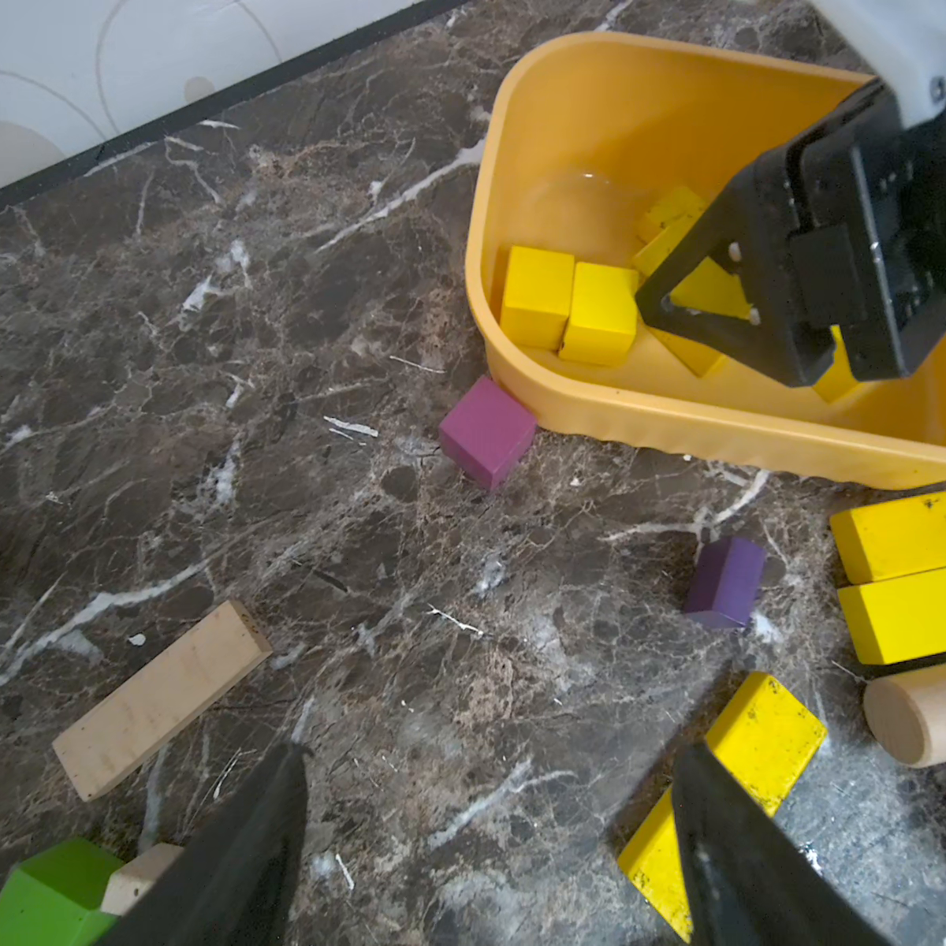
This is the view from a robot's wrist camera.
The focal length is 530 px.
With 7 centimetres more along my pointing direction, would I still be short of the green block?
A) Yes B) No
B) No
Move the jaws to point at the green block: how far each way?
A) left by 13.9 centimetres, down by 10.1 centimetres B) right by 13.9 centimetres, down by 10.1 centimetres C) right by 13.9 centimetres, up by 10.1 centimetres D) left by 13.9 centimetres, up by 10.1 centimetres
A) left by 13.9 centimetres, down by 10.1 centimetres
